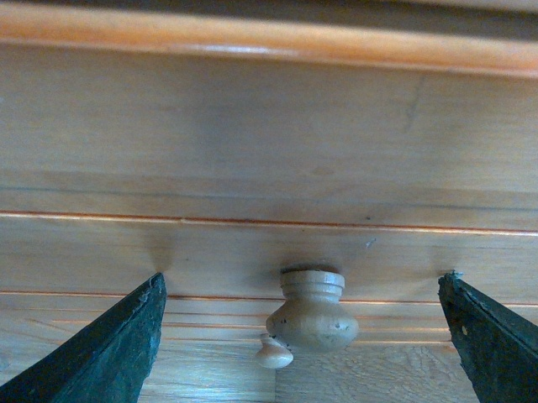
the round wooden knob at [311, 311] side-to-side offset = 0.3 centimeters to the right
